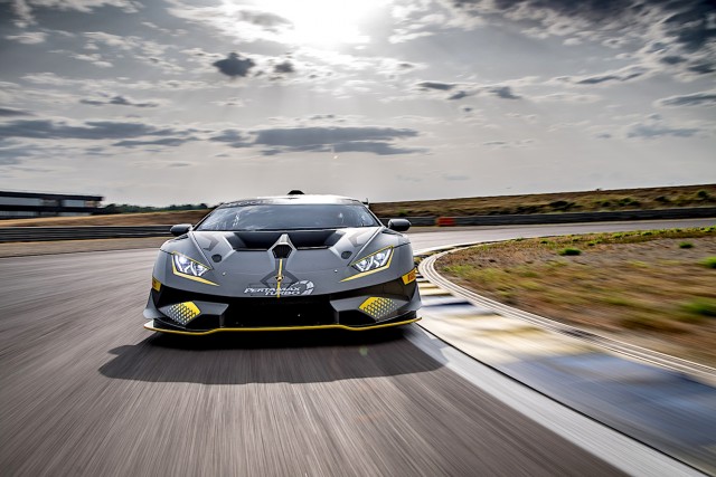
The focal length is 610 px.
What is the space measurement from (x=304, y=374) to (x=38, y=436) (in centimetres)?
157

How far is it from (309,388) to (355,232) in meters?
2.10

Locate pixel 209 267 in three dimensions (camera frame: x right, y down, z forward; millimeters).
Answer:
(-1157, 227, 4777)

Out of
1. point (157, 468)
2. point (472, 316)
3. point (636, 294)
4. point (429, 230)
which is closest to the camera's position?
point (157, 468)

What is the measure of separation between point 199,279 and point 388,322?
150cm

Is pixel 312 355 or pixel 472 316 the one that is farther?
pixel 472 316

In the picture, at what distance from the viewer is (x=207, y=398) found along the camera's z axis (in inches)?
136

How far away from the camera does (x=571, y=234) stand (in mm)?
23062

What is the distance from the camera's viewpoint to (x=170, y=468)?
2.45 meters

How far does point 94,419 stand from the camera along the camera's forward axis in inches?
122

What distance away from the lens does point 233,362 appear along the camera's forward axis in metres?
4.24

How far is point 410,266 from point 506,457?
2723 mm

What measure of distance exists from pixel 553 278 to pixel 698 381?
20.4ft

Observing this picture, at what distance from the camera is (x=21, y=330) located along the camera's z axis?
5672 mm

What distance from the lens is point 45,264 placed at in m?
14.3

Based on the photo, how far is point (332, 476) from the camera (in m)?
2.38

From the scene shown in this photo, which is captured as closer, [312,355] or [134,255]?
[312,355]

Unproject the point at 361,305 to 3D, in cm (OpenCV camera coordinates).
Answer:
(3, 51, 466)

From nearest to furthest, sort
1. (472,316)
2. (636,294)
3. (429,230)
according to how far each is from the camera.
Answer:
(472,316)
(636,294)
(429,230)

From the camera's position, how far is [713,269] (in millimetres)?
10023

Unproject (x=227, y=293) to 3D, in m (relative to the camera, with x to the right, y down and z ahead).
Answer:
(-0.97, 0.41, 4.55)

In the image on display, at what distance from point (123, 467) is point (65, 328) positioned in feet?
12.0

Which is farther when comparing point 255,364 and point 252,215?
point 252,215
